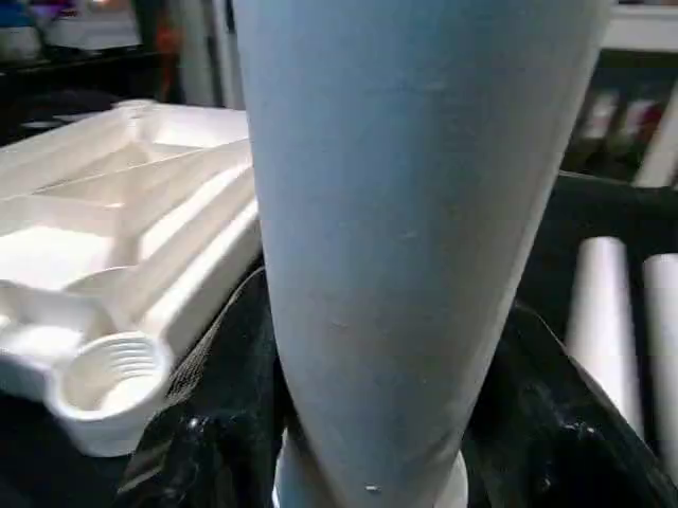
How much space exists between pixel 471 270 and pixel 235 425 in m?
0.04

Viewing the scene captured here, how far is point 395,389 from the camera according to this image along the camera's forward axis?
0.06 metres

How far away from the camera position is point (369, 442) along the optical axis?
69mm

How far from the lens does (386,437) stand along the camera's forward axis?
0.222 ft

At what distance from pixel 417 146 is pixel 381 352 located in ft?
0.09

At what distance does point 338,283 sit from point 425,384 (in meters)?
0.02

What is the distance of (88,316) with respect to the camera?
0.28 metres

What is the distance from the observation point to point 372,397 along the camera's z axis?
0.06m

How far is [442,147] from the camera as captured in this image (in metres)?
0.04

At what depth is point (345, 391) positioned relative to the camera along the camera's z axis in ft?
0.21

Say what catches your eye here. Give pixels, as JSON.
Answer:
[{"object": "round corner socket", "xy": [104, 374]}]

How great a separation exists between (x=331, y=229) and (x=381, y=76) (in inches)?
0.70

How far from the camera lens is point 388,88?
0.131 ft

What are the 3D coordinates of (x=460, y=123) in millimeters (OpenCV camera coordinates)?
(12, -13, 42)

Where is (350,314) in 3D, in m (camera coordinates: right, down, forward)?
(0.002, 0.008, 0.055)
